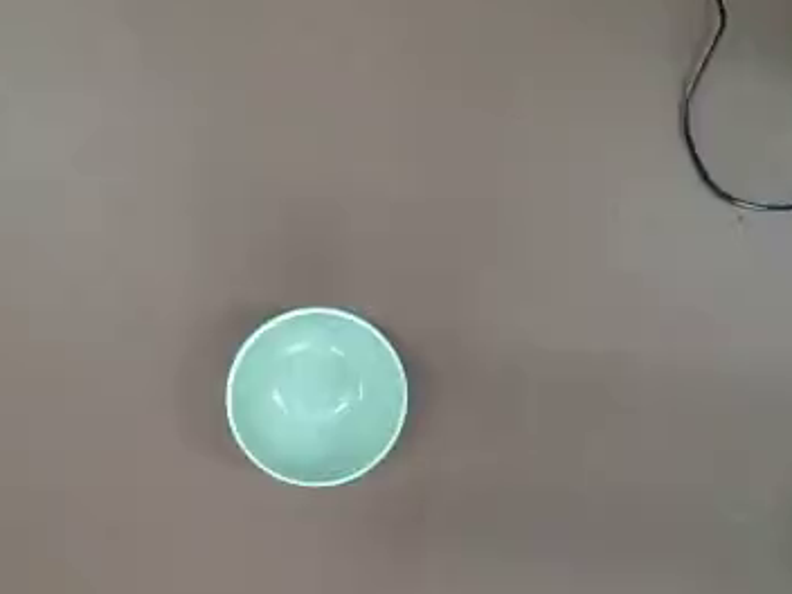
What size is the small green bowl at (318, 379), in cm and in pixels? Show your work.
Physical span ~ 12.3 cm
Edge pixels: (226, 398), (406, 398)
Span in the image = 406 - 226 = 180 px
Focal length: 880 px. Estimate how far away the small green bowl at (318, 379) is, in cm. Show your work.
Distance = focal length * physical span / span in the image = 880 * 12.3 / 180 = 60.1 cm
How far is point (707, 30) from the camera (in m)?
0.588
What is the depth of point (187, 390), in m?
0.631
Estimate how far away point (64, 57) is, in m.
0.584
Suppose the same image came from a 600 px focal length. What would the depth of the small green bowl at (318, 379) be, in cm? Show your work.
Distance = focal length * physical span / span in the image = 600 * 12.3 / 180 = 41.0 cm
